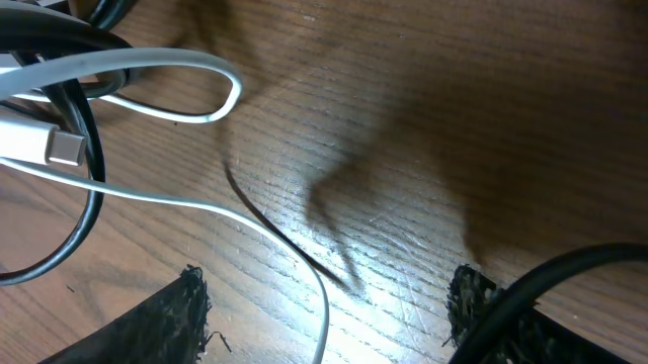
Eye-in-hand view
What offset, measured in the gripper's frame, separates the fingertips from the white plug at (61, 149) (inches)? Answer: 3.1 inches left, 1.5 inches up, 0.9 inches forward
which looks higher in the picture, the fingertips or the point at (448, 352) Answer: the fingertips
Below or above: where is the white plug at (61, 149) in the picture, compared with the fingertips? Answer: above
